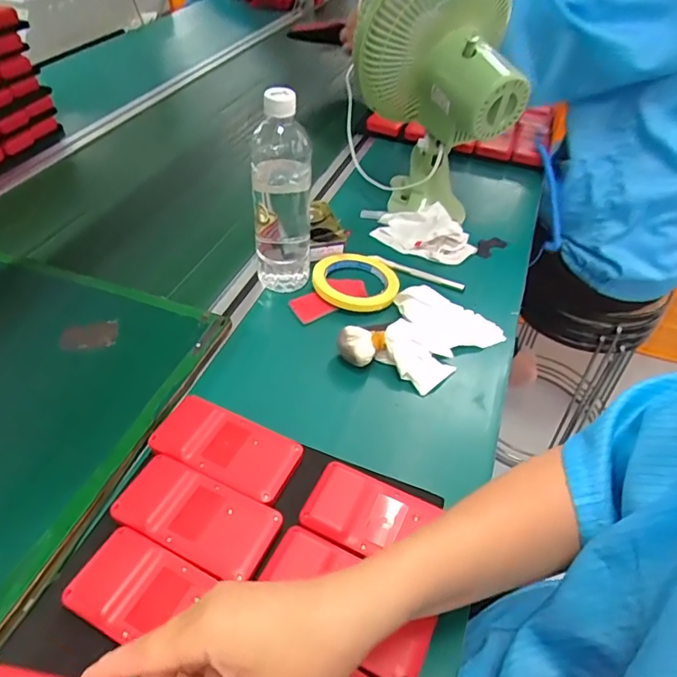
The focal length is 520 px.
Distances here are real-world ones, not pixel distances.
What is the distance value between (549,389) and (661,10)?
997mm

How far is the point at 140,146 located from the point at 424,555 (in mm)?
1770

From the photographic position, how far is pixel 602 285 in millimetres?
943

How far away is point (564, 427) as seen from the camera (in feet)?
3.860

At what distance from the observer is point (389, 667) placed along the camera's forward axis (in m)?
0.337

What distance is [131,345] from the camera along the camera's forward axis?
0.552 metres

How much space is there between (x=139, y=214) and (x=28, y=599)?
1679mm

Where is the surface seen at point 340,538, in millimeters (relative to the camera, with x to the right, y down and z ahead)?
(1, 151, 394)

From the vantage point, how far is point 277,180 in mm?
546

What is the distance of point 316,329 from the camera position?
59.2cm

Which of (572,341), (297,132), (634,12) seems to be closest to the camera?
(297,132)

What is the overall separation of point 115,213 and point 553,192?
4.872 ft

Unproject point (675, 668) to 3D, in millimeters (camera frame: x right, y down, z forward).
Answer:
(140, 136, 216)

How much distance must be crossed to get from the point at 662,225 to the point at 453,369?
1.942ft

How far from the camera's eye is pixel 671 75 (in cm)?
84.3

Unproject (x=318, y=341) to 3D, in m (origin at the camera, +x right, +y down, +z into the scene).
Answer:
(-0.022, 0.004, 0.581)

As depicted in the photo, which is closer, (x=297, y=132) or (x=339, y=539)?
(x=339, y=539)

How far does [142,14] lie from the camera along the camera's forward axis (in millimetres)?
1422

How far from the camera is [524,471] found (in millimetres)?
360

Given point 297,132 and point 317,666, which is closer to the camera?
point 317,666

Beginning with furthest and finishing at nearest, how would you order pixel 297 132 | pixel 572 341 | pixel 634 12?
pixel 572 341 > pixel 634 12 > pixel 297 132

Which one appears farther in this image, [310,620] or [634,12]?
[634,12]

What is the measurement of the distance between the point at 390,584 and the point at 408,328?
1.064 feet
